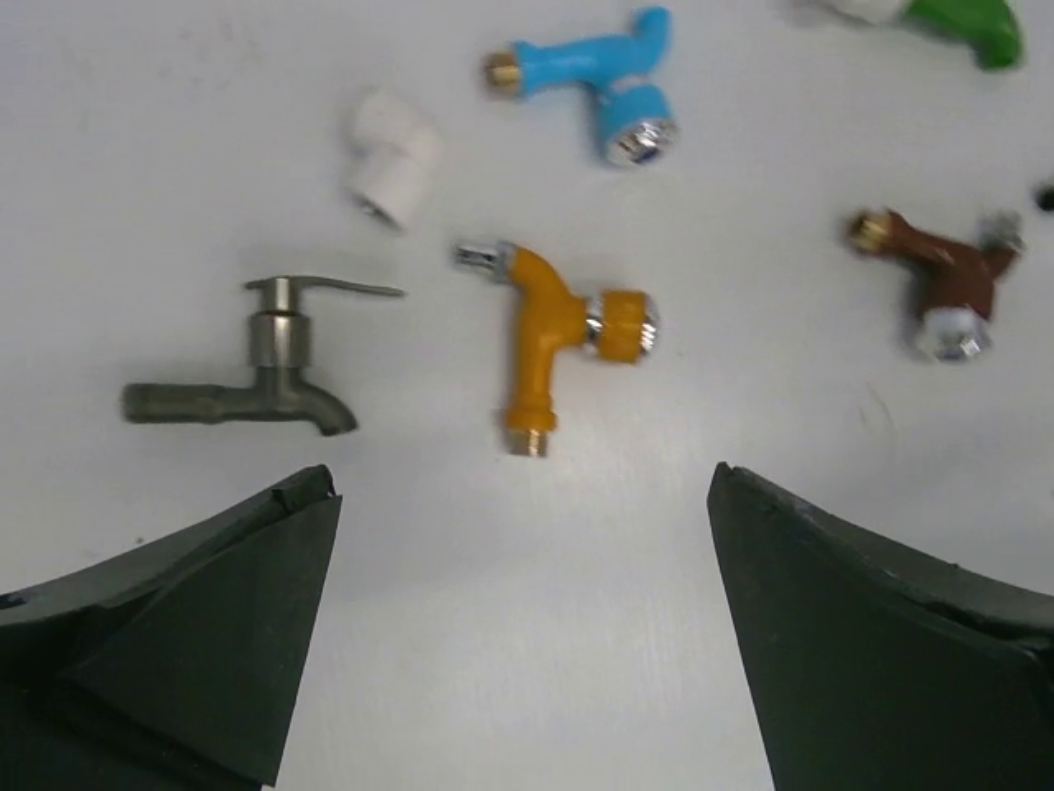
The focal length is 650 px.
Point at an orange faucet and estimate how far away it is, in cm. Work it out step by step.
Pixel: (613, 322)
Endpoints: (515, 345), (653, 306)
Size in pixels = √((653 - 515)² + (345 - 306)²) = 143 px
Real size ≈ 7.2 cm
Depth = focal length × real size / size in pixels = 650 × 7.2 / 143 = 32.7 cm
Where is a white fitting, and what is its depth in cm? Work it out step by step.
Pixel: (397, 140)
Endpoints: (347, 134), (430, 181)
Size in pixels = √((430 - 347)² + (181 - 134)²) = 95 px
Real size ≈ 4.8 cm
Depth = focal length × real size / size in pixels = 650 × 4.8 / 95 = 32.8 cm
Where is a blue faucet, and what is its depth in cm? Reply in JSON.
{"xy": [613, 65], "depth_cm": 33.8}
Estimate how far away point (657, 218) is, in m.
0.365
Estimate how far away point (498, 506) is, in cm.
34.2
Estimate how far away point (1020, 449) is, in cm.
39.9
